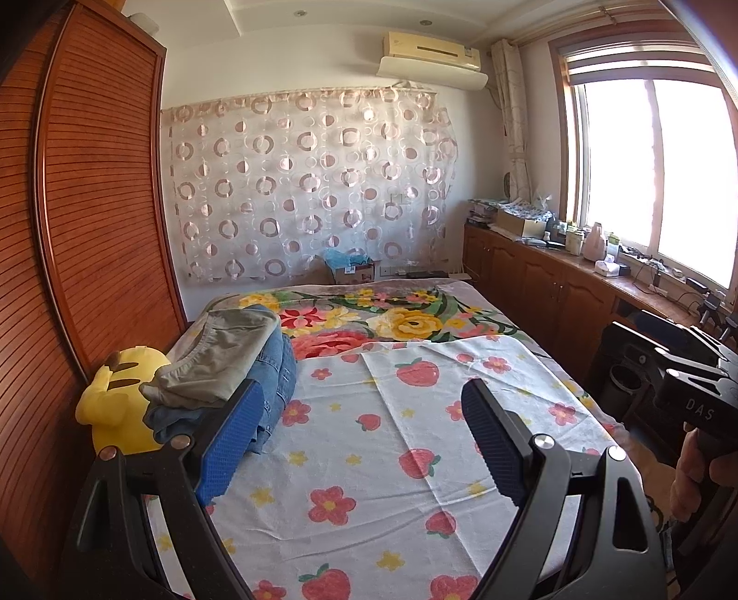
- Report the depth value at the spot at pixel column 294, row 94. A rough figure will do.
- 164 cm, roughly.
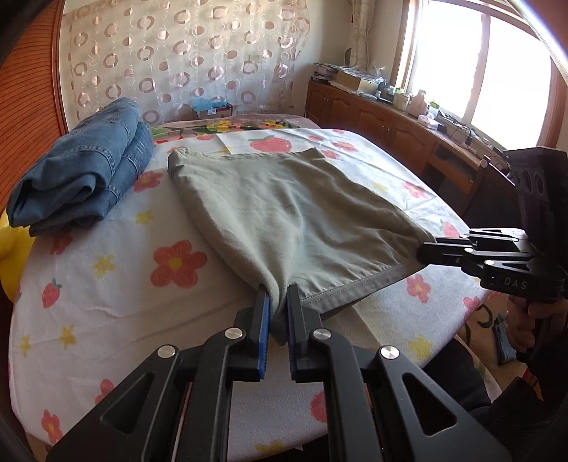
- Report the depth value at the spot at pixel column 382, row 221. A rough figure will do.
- 17 cm, roughly.
